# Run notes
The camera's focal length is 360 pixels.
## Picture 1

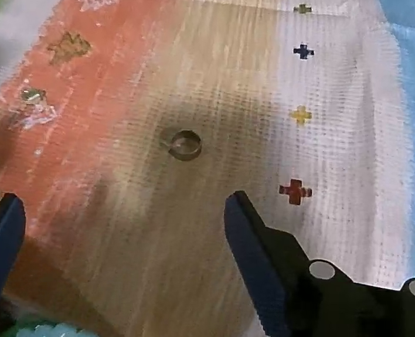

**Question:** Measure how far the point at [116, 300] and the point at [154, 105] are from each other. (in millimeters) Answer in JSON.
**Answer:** {"result_mm": 132}

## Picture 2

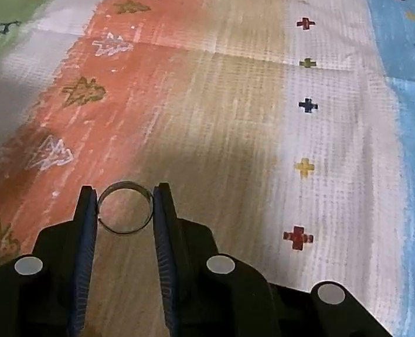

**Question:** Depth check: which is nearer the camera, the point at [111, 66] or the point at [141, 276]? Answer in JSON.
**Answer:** {"result": "point at [141, 276]"}

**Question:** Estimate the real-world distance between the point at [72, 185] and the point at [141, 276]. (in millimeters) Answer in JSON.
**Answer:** {"result_mm": 85}

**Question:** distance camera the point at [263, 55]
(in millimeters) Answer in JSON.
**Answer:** {"result_mm": 326}

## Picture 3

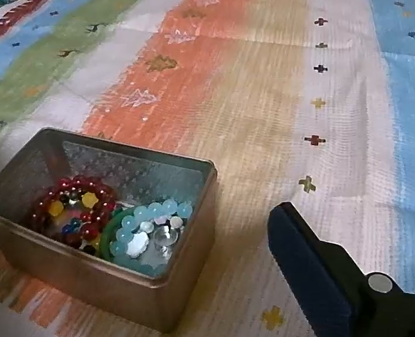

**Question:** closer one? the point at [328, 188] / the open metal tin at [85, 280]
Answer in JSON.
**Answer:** {"result": "open metal tin at [85, 280]"}

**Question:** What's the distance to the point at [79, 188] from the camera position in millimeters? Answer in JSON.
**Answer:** {"result_mm": 284}

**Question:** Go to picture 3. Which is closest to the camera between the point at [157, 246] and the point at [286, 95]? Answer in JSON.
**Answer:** {"result": "point at [157, 246]"}

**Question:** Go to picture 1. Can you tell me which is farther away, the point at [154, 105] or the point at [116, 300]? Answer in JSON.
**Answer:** {"result": "point at [154, 105]"}

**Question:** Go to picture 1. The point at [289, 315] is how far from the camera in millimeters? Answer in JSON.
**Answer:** {"result_mm": 78}

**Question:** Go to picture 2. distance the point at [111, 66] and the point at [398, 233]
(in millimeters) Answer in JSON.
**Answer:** {"result_mm": 279}

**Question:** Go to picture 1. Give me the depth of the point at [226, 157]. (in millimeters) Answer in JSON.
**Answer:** {"result_mm": 225}

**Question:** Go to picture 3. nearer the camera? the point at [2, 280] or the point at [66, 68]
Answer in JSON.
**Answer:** {"result": "point at [2, 280]"}

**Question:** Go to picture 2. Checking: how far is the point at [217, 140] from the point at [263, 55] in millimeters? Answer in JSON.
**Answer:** {"result_mm": 110}

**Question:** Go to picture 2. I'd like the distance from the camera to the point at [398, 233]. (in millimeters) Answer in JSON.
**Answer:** {"result_mm": 227}

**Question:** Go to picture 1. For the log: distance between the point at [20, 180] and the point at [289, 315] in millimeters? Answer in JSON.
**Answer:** {"result_mm": 198}

